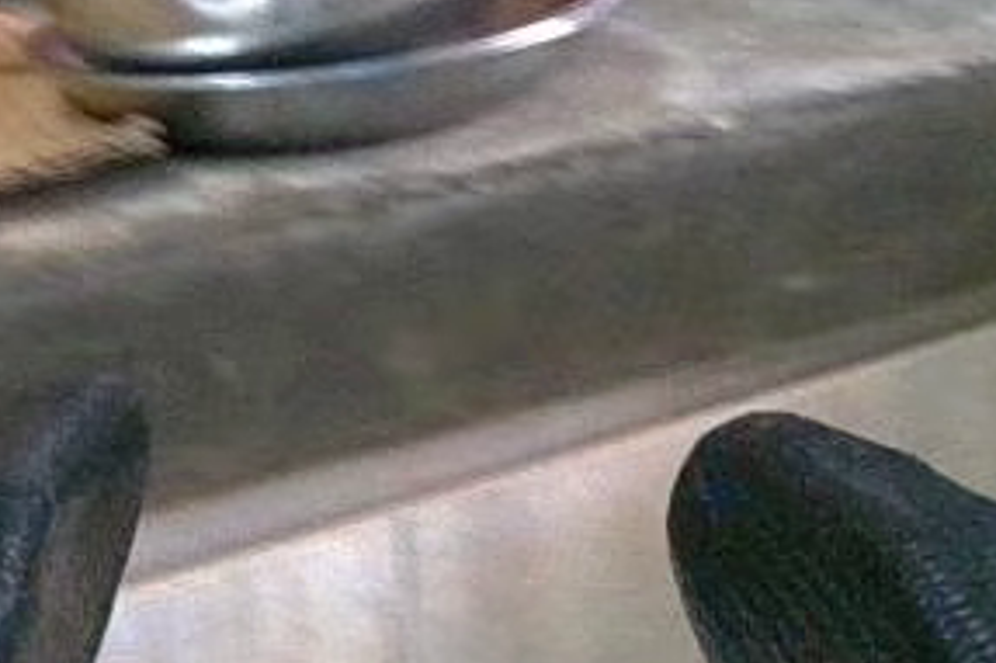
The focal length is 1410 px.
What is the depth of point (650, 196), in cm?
38.2
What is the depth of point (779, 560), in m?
0.087
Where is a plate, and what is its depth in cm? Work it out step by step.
Position in the image: (470, 64)
Edge pixels: (83, 107), (590, 25)
Size in pixels = sqrt((590 - 83)^2 + (107 - 25)^2) = 514 px
Actual size ≈ 14.2 cm
Distance from the camera = focal length * actual size / size in pixels = 1410 * 14.2 / 514 = 39.0 cm
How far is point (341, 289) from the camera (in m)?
0.356
